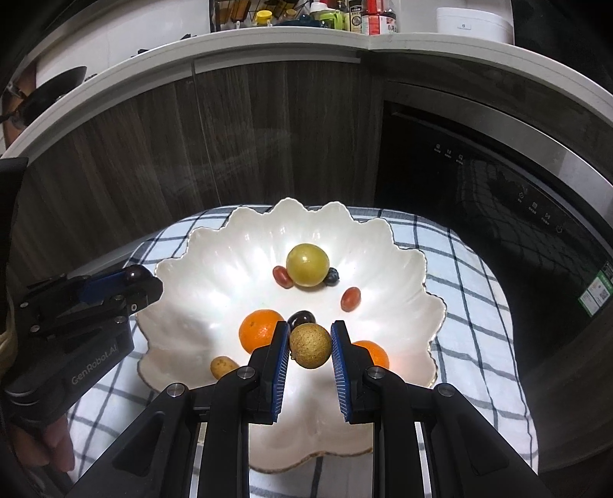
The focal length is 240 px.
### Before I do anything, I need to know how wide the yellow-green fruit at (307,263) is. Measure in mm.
about 46 millimetres

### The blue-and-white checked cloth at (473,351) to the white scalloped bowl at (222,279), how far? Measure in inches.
about 12.0 inches

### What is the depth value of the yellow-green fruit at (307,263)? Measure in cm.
about 24.8 centimetres

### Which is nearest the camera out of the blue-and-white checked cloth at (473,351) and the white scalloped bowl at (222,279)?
the blue-and-white checked cloth

